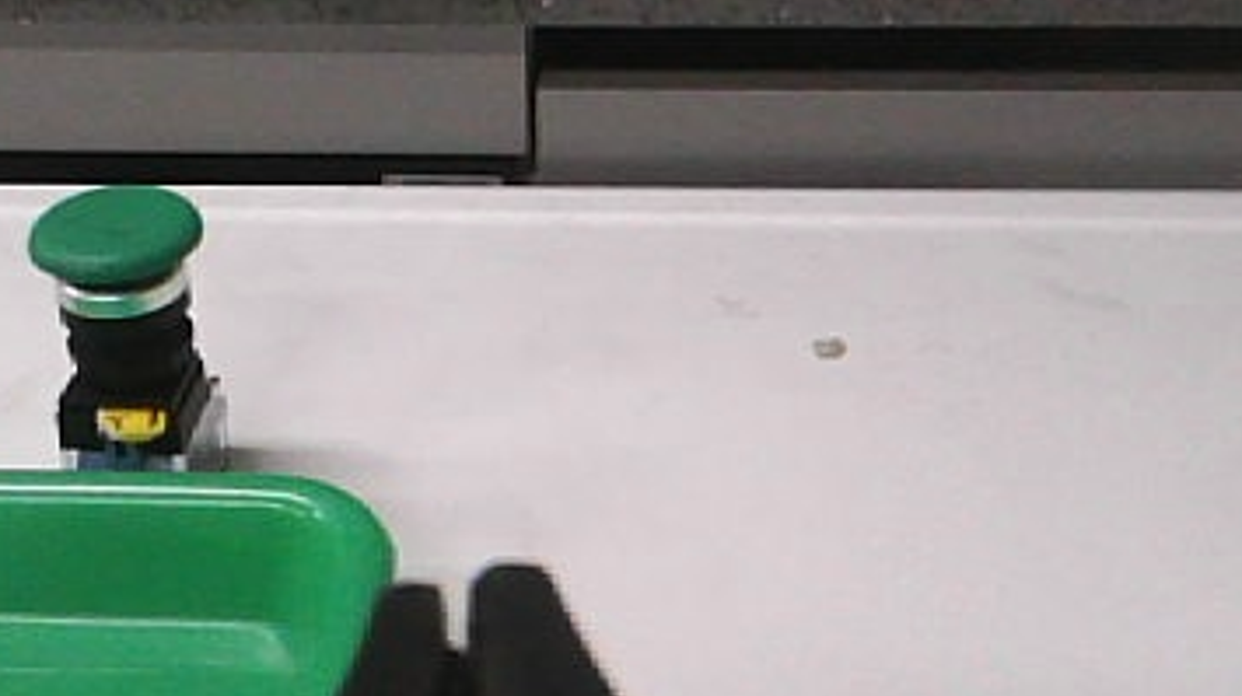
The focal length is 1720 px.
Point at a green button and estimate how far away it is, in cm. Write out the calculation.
Location: (113, 239)
Edge pixels: (33, 237), (201, 237)
Size in the image = 201 - 33 = 168 px
True size ≈ 3.6 cm
Distance = focal length * true size / size in the image = 1720 * 3.6 / 168 = 36.9 cm
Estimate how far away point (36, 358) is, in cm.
47.8
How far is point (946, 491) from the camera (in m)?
0.411
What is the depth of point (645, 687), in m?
0.358
